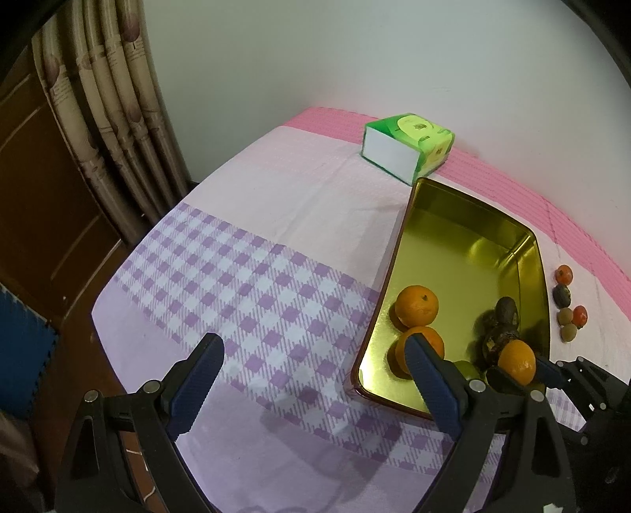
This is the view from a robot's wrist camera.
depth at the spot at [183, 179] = 95 cm
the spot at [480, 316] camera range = 20 cm
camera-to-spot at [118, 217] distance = 73 cm
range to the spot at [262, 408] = 16 cm
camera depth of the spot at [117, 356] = 18 cm
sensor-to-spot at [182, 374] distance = 7 cm
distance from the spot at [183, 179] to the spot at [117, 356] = 100 cm
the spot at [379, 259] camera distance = 24 cm
